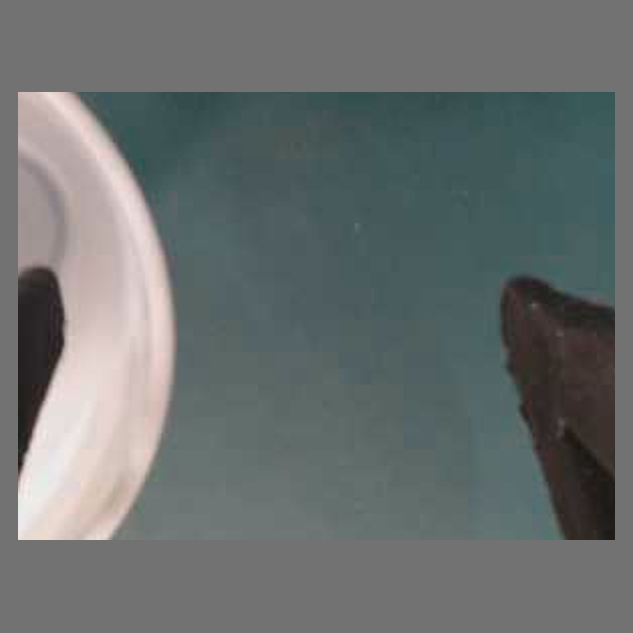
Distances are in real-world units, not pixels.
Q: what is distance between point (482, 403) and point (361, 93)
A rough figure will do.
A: 6 centimeters
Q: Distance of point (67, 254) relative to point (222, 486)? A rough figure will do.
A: 5 centimeters
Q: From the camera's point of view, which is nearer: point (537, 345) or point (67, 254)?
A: point (537, 345)
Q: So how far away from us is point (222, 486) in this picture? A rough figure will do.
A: 23 centimeters
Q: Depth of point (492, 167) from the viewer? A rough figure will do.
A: 22 centimeters
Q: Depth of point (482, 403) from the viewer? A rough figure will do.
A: 23 centimeters
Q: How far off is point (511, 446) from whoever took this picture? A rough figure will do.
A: 23 centimeters
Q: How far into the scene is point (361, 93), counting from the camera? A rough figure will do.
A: 21 centimeters
